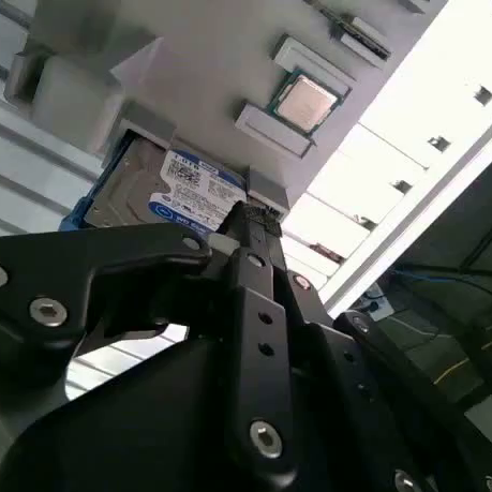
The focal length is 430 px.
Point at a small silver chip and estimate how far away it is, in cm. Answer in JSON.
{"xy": [306, 104], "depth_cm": 28.3}
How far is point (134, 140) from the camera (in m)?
0.26
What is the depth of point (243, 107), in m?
0.29
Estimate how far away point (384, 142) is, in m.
0.31
